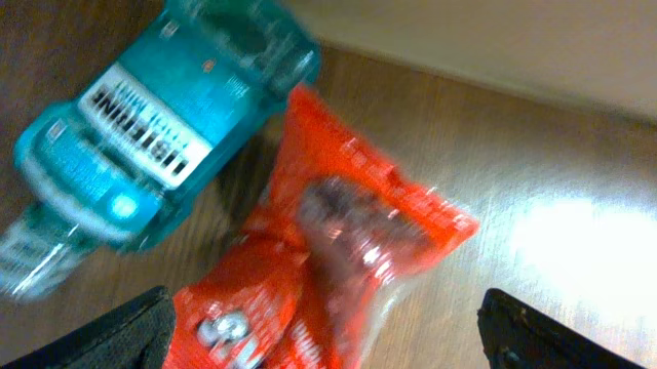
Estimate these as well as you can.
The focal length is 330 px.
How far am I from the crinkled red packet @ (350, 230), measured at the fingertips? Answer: About 4.7 cm.
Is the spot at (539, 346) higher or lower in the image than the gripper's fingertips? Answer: The spot at (539, 346) is lower in the image.
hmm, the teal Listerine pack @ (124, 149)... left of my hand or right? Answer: It's left for the teal Listerine pack @ (124, 149).
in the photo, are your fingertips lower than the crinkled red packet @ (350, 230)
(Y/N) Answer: Y.
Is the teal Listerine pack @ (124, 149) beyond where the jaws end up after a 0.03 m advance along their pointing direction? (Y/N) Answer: Y
